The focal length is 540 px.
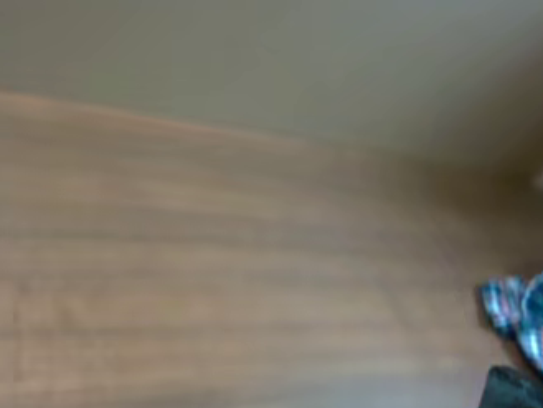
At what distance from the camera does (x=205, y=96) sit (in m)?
0.679

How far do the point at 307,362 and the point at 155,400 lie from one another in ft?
0.468

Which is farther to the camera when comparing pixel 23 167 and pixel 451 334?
pixel 451 334

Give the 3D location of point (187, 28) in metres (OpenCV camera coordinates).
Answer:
(-0.097, -0.201, 0.607)

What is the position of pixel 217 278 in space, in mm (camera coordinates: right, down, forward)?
(-51, 68, 488)

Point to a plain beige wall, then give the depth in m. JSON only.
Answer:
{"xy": [190, 4], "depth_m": 0.588}

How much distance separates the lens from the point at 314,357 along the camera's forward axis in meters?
0.464

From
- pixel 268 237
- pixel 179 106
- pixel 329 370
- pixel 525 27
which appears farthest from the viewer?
pixel 525 27

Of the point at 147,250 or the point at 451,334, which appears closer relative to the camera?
the point at 147,250

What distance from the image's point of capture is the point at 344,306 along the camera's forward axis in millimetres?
535

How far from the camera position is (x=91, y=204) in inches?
19.43

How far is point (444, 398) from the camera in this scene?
0.494 meters

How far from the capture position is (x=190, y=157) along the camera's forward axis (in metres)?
0.627

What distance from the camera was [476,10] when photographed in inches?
29.11

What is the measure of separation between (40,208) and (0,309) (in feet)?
0.385

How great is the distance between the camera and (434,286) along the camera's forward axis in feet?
2.085

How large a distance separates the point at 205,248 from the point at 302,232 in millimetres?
135

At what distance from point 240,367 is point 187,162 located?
0.273m
